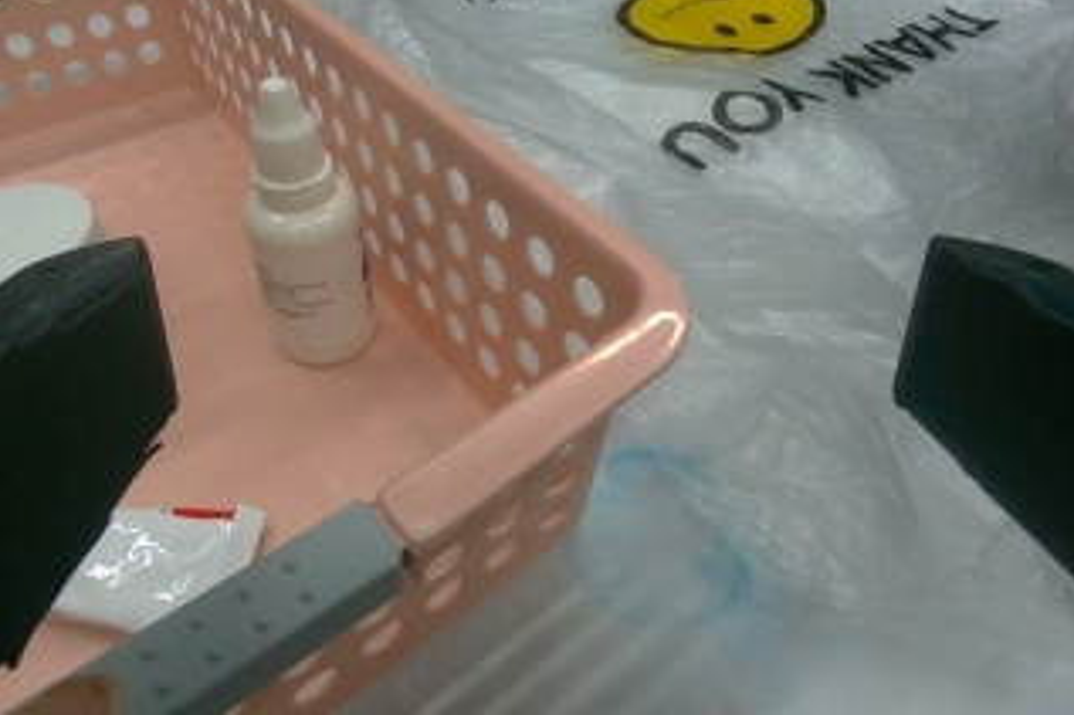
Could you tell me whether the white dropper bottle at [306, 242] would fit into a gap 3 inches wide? yes
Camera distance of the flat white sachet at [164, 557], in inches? It's roughly 6.9 inches from the lens.
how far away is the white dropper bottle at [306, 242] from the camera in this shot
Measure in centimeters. The depth is 18.7 centimeters.
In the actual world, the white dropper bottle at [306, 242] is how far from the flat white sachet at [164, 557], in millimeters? About 83 millimeters, straight-line.
